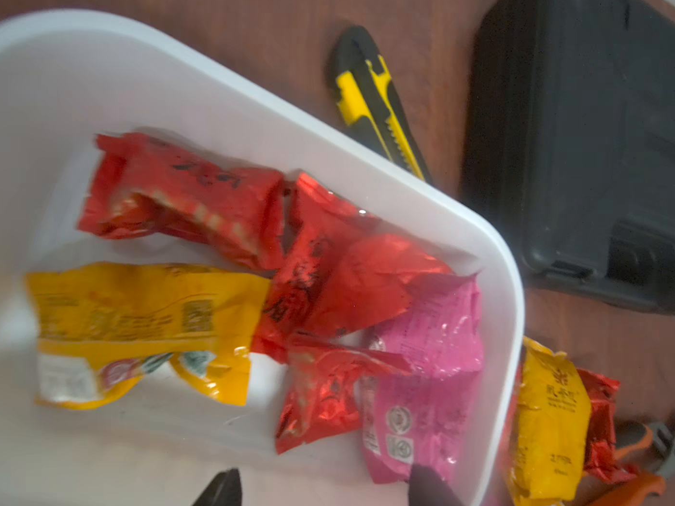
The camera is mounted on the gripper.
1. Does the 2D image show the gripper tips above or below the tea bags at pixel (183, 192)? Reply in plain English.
In the 2D image, the gripper tips are below the tea bags at pixel (183, 192).
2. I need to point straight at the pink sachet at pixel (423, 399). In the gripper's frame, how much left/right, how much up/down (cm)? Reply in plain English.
The alignment correction needed for the pink sachet at pixel (423, 399) in the gripper's own frame is 5.0 cm to the right and 3.6 cm down.
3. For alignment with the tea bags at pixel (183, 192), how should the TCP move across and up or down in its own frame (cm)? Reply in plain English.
The sideways and vertical offset from the gripper's axis to the tea bags at pixel (183, 192) is 5.9 cm to the left and 6.3 cm up.
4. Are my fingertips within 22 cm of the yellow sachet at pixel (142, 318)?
Yes
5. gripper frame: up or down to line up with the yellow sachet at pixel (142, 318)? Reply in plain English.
In gripper coordinates, pointing straight at the yellow sachet at pixel (142, 318) requires the gripper to move up.
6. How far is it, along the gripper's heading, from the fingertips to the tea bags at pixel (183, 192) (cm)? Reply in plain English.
The tea bags at pixel (183, 192): 7.4 cm.
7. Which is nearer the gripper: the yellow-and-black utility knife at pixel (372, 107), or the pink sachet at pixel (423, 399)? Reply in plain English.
Closer one's the pink sachet.
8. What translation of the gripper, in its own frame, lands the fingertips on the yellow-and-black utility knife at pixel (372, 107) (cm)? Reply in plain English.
Go 2.7 cm to the right, 9.4 cm up and 16.5 cm forward.
